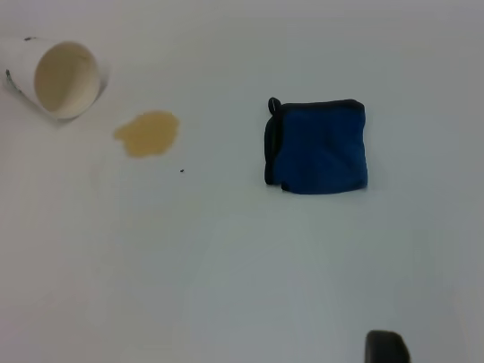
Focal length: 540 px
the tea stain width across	69 mm
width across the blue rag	109 mm
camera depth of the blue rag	594 mm
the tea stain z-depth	641 mm
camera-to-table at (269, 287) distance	527 mm
